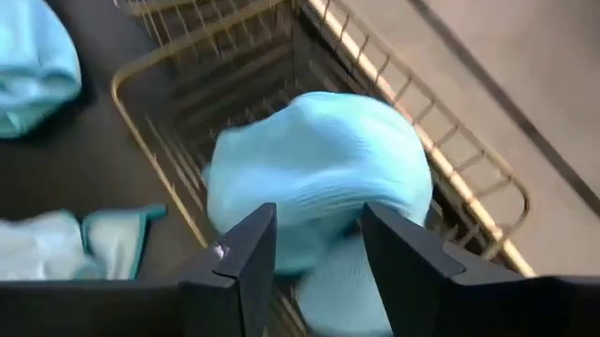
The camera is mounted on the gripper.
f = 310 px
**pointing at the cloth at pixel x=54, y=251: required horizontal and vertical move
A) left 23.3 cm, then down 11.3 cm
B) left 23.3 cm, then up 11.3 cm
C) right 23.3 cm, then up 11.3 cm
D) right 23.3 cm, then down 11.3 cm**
A) left 23.3 cm, then down 11.3 cm

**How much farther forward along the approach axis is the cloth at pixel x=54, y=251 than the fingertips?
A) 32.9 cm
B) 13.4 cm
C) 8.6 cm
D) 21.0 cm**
B) 13.4 cm

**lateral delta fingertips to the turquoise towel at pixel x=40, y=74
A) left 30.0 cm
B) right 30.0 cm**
A) left 30.0 cm

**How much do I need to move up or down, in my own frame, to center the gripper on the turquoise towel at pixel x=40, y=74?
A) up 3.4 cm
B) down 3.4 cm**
A) up 3.4 cm

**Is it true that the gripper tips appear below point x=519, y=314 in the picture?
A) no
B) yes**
A) no

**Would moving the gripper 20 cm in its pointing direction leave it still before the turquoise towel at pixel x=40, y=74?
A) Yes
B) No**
A) Yes

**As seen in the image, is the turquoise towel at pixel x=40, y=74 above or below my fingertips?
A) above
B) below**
A) above

